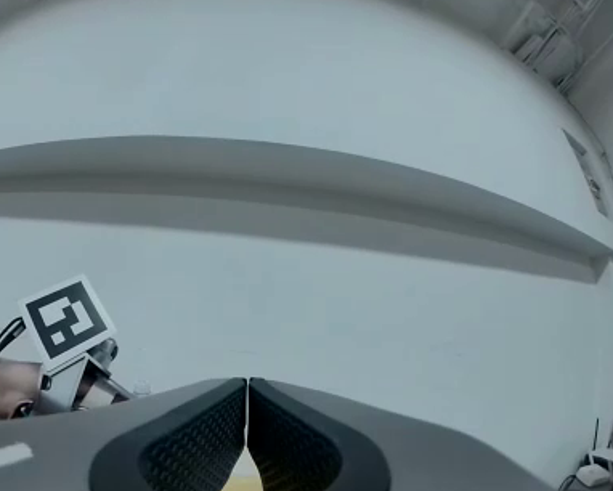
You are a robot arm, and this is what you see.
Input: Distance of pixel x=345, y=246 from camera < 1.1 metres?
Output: Yes.
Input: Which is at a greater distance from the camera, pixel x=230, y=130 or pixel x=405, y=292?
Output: Pixel x=405, y=292.
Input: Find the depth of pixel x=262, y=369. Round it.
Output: About 0.49 metres.
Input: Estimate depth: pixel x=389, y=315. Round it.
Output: About 0.61 metres.
